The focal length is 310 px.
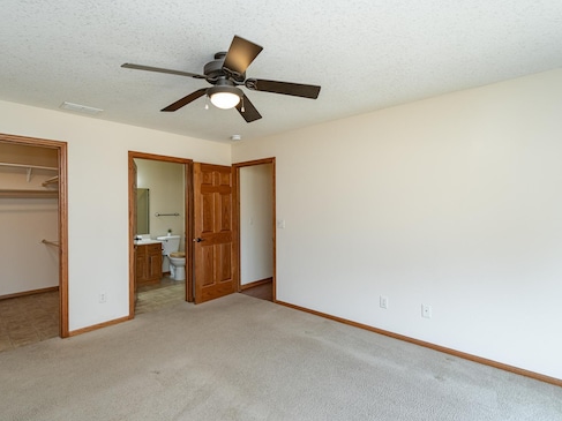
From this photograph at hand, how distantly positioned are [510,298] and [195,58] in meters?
3.13

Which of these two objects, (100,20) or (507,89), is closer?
(100,20)

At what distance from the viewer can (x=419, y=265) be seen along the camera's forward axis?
3.26 m

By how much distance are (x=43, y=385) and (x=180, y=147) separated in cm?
307

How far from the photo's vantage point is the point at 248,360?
2812 mm

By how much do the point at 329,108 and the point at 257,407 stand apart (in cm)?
280

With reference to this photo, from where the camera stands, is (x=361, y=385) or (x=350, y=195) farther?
(x=350, y=195)

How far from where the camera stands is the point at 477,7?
68.9 inches

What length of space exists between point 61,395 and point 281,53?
292 cm

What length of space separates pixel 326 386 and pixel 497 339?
1.57 meters

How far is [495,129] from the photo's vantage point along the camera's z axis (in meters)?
2.83

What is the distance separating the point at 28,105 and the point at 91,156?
29.2 inches

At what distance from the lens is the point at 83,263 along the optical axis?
337 cm

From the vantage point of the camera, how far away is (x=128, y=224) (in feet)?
12.3

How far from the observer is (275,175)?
448cm

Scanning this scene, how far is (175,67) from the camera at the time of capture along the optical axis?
2257 millimetres

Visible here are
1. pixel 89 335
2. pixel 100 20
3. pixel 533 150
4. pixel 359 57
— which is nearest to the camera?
pixel 100 20

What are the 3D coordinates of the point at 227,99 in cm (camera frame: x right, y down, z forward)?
(-34, -70, 195)

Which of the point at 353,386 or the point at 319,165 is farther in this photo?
the point at 319,165

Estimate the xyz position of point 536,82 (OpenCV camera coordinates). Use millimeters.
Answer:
(2008, -1019, 2653)

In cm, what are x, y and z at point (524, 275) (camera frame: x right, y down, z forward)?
(196, 52, 272)

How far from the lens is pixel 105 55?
2.05m

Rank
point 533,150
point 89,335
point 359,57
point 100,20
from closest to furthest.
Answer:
point 100,20 < point 359,57 < point 533,150 < point 89,335
